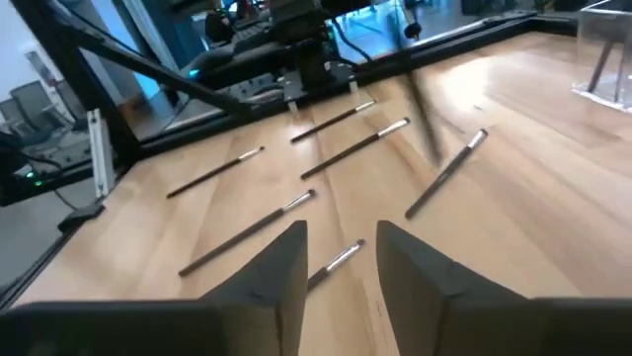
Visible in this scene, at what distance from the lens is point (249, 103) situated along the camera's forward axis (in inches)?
22.04

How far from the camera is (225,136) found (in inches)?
21.28

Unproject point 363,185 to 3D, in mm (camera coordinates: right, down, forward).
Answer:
(47, 6, 299)

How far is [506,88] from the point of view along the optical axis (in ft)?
1.240

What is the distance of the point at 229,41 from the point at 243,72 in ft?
0.579

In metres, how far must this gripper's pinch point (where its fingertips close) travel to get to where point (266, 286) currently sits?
0.051

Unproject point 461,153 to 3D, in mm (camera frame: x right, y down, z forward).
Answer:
(136, -23, 292)

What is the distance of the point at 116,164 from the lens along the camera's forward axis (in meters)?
0.555

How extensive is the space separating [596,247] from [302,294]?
0.614 ft

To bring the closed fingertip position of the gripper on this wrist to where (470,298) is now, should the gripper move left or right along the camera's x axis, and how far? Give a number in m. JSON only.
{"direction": "right", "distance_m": 0.019}

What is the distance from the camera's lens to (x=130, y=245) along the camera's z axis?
338 millimetres

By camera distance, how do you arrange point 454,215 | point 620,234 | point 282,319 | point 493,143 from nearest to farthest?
point 282,319
point 620,234
point 454,215
point 493,143

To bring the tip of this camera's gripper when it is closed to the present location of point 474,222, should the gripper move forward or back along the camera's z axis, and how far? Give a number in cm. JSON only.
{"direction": "forward", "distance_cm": 11.2}

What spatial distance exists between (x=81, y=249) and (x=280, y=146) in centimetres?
26.4

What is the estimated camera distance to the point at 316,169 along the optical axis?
1.142 ft

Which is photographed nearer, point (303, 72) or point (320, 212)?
point (320, 212)

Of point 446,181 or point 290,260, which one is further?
point 446,181

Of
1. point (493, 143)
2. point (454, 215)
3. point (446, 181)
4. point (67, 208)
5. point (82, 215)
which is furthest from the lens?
point (67, 208)

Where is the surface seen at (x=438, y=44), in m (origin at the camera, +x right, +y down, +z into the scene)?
(0.218, -0.232, 0.551)

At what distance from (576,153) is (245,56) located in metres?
0.761

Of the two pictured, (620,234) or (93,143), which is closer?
(620,234)

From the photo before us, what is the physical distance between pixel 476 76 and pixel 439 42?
6.73 inches

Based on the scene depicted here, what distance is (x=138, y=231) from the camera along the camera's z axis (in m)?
0.357

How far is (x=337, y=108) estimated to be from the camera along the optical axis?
0.492m

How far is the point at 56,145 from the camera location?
3677 mm

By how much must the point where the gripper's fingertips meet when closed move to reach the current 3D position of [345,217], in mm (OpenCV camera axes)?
(16, 13, 161)

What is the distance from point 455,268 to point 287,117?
1.566ft
